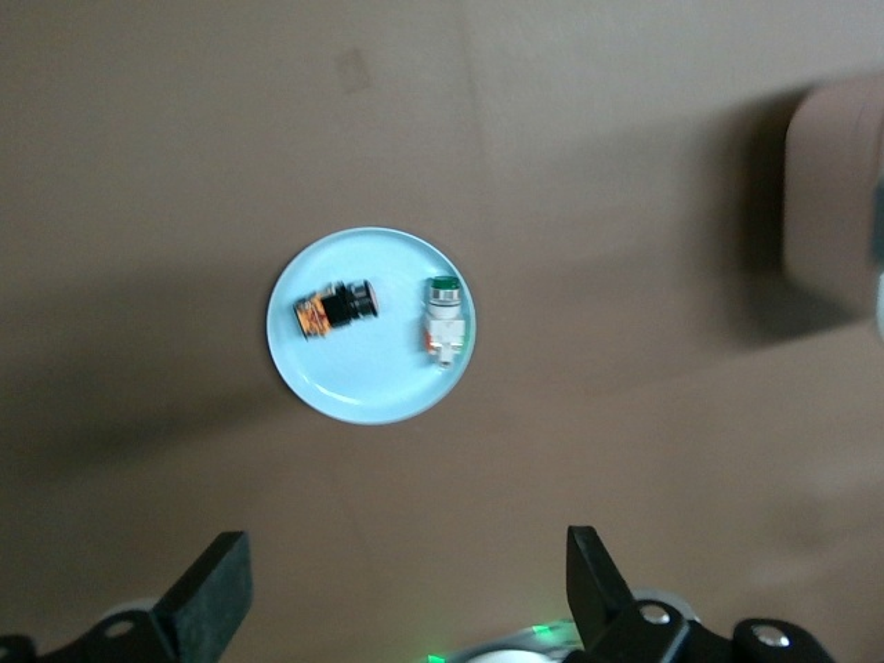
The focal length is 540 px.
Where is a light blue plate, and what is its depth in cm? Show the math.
Location: (361, 392)
Edge pixels: (265, 325), (475, 325)
Size in the image = 475 - 265 = 210 px
Actual size ~ 18.8 cm
Distance = focal length * actual size / size in the image = 540 * 18.8 / 210 = 48.3 cm
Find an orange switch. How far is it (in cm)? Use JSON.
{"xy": [332, 308], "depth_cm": 46.7}
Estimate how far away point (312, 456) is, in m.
0.53
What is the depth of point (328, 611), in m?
0.60
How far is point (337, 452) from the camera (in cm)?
53.5
